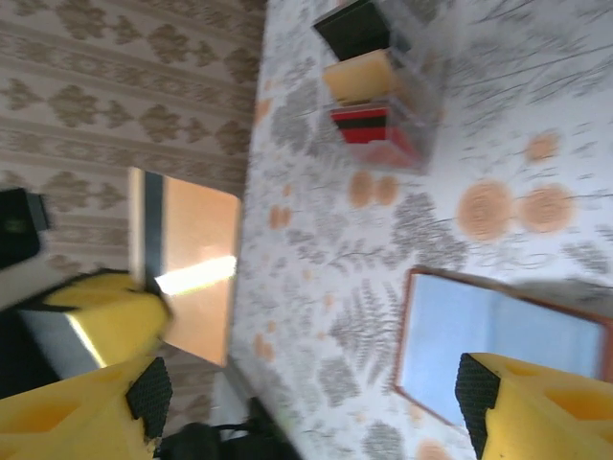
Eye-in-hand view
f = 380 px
How far is the card at x=196, y=278 away from the spot at pixel x=222, y=432? Say it as you would aloud.
Answer:
forty-two centimetres
How far is the spot at pixel x=369, y=407 away from the spot at pixel x=219, y=195? Say it as you would aloud.
Answer:
twenty-eight centimetres
How far is the spot at pixel x=367, y=213 away from the spot at pixel x=105, y=116? Say it as you would aloud.
Answer:
fifty-two centimetres
How far is the spot at pixel x=407, y=379 away from the spot at pixel x=214, y=268? Say it as you would aloud.
Answer:
twenty centimetres
Estimate the camera's range to the card at x=196, y=278. Say it as you would aloud.
Answer:
seventeen centimetres
Tell me the distance from the viewpoint to the spot at pixel x=369, y=407. Say it as you would aloud.
Answer:
thirty-five centimetres
